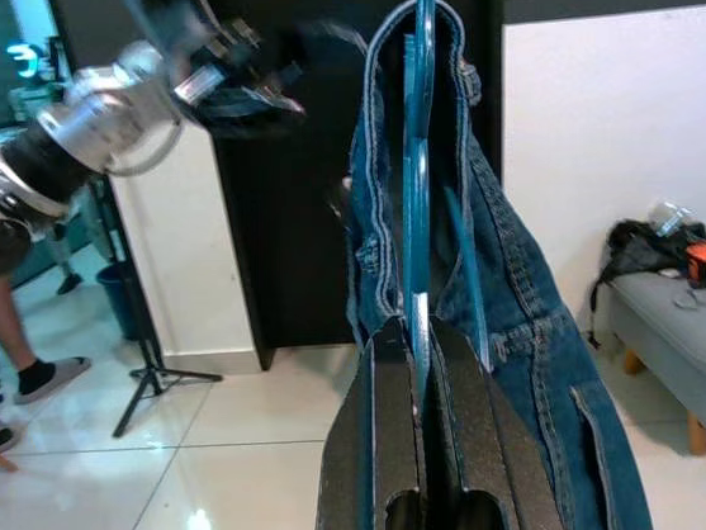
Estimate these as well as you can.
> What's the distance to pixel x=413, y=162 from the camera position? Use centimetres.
13.0 centimetres
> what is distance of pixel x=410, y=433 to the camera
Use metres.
0.073 metres
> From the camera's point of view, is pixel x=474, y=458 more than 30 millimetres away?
yes
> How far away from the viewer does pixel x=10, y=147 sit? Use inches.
15.9 inches
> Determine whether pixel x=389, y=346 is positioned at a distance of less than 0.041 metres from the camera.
no
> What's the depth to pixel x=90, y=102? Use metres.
0.402 metres
